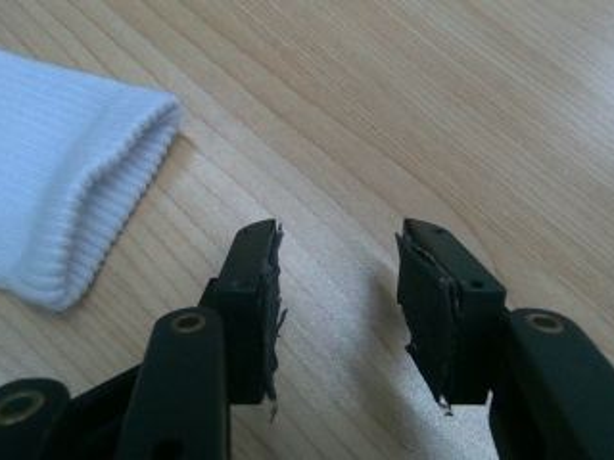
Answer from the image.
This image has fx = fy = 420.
### is point <513, 179> further away than 26 centimetres from cam
nope

### What's the range from the camera to point <96, 257>? Give it in centimetres.
The range from the camera to point <96, 257> is 11.6 centimetres.

### Does the gap between the lens and point <373, 365> exceed 30 centimetres?
nope

### What's the depth to point <235, 22>? Give it in centimetres.
The photo places point <235, 22> at a depth of 15.6 centimetres.

### Quick one: depth of point <315, 413>? Give it in centimetres.
In camera coordinates, point <315, 413> has a depth of 10.7 centimetres.

### between point <144, 127> and point <119, 64> which is further from camera
Seen from the camera, of point <144, 127> and point <119, 64> the further one is point <119, 64>.

### Could you tell me how far apart point <144, 127> and point <235, 22> really are? Give it in centimetres.
Straight-line distance, point <144, 127> to point <235, 22>: 6.3 centimetres.

